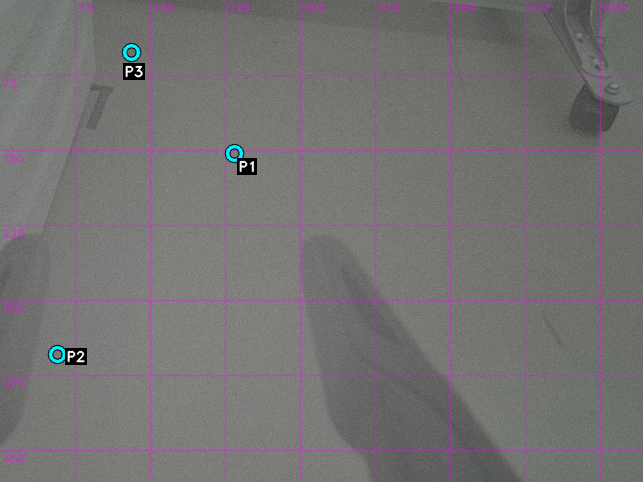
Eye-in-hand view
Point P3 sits 33 in from the camera.
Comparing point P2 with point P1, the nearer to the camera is point P2.
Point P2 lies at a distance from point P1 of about 13 in.
